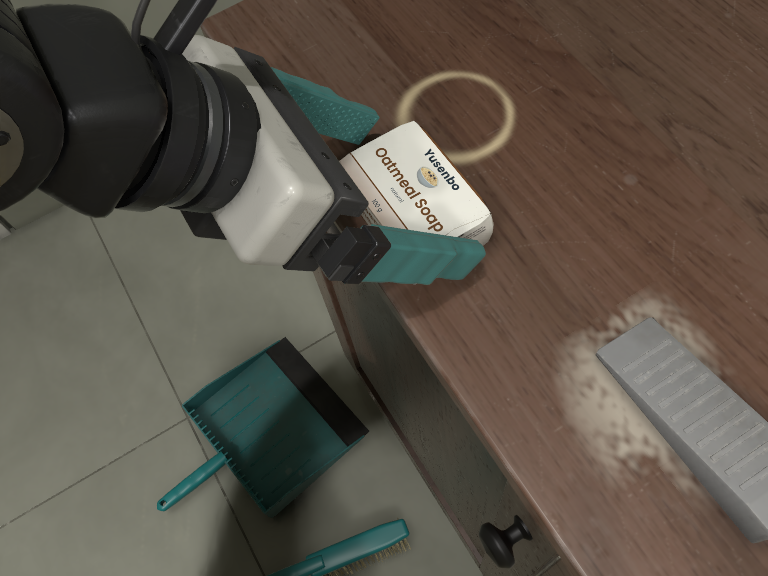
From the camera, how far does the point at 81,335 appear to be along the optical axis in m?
1.357

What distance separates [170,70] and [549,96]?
0.312 metres

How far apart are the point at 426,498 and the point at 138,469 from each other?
0.501m

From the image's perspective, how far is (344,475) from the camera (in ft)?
3.911

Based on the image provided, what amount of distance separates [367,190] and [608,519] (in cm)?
23.2

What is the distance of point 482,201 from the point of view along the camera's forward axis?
428mm

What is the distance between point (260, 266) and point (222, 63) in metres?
1.077

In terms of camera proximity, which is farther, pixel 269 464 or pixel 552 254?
pixel 269 464

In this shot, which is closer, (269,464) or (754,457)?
(754,457)

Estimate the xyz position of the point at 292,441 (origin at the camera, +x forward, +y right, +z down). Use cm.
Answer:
(122.2, -15.8, 26.5)

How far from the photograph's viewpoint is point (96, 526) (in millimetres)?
1191

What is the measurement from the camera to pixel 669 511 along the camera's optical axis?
371 mm

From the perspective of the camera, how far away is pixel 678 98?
490mm

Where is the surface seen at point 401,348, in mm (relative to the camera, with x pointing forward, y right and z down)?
(645, 16, 55)

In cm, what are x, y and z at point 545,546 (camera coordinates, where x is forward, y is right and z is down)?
(47.4, 10.8, 17.3)

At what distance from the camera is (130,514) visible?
47.06 inches

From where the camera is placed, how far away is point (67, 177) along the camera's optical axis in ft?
0.818

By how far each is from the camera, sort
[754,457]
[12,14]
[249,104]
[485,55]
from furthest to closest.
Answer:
[485,55], [754,457], [249,104], [12,14]

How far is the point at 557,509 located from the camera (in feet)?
1.236

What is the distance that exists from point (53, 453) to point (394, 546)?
62.9 centimetres

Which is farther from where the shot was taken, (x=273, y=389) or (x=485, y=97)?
(x=273, y=389)

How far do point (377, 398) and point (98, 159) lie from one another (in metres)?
0.897

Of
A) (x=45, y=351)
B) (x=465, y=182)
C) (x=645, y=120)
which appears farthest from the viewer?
(x=45, y=351)
